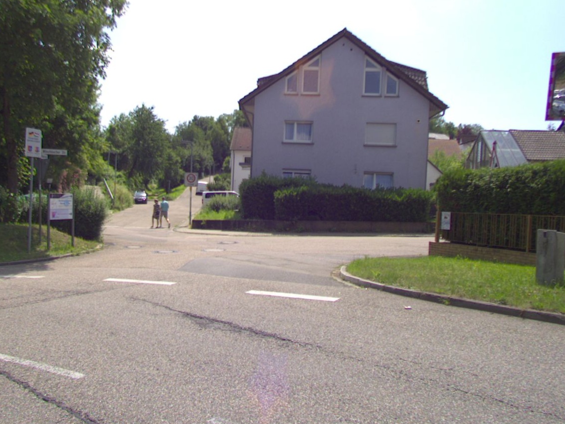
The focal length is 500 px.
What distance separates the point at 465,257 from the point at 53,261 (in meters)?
10.4

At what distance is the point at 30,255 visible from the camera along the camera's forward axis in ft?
42.6

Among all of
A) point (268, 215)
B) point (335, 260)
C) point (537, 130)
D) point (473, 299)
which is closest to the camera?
point (473, 299)

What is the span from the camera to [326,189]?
25381 millimetres

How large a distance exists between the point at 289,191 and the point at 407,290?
17.3 metres

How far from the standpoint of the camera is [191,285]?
8.92m

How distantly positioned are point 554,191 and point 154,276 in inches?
322

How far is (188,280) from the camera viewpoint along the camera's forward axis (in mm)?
9462

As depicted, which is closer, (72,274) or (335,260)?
(72,274)

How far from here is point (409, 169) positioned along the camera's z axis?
29.8 meters

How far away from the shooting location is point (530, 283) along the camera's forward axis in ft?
25.2

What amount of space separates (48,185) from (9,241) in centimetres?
1130

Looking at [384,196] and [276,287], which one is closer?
[276,287]

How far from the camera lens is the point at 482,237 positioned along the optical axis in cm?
1212

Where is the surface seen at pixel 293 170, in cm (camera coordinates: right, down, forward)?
(57, -237, 2988)

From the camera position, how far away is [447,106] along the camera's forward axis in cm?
2926

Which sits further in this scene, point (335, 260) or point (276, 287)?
point (335, 260)

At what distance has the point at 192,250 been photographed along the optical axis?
15988 mm

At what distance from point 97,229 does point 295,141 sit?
14892 mm

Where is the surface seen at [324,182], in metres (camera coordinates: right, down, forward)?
(2.38, -1.68, 29.77)

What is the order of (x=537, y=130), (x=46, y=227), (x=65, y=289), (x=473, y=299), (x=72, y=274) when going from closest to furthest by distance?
(x=473, y=299)
(x=65, y=289)
(x=72, y=274)
(x=46, y=227)
(x=537, y=130)

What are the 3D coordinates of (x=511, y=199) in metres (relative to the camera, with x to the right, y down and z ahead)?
(4.91, -0.25, 11.42)

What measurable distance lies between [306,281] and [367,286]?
3.95ft
